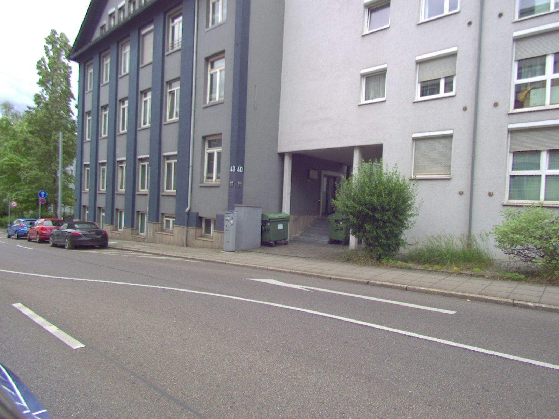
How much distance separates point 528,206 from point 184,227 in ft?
46.9

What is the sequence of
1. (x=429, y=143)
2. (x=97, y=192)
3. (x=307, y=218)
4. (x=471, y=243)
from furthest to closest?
1. (x=97, y=192)
2. (x=307, y=218)
3. (x=429, y=143)
4. (x=471, y=243)

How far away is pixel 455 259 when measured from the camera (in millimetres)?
9605

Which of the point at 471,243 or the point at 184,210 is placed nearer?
the point at 471,243

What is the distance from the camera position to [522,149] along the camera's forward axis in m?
10.3

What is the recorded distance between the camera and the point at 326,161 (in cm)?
2022

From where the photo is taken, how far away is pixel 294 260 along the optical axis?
12.1 m

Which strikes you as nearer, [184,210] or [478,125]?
[478,125]

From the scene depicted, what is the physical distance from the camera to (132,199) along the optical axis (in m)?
21.5

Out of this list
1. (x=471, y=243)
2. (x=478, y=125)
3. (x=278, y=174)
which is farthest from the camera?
(x=278, y=174)

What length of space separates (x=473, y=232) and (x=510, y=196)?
1.50 metres

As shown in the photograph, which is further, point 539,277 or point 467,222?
point 467,222

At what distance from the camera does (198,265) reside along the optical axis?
1171 cm

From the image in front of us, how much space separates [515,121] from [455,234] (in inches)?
149

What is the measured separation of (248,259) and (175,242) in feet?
22.3

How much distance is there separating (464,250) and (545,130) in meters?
4.11

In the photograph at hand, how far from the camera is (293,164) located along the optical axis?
1802 centimetres

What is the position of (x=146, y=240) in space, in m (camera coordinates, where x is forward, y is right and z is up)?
(19.65, -7.42, -1.67)

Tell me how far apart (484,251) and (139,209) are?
18237mm

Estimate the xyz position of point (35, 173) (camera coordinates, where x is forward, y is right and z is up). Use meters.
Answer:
(34.91, -24.06, 3.42)

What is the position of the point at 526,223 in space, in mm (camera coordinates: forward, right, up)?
(8352, 6009, -338)

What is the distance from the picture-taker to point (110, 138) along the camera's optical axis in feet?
78.2

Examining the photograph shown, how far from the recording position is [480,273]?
28.8 ft
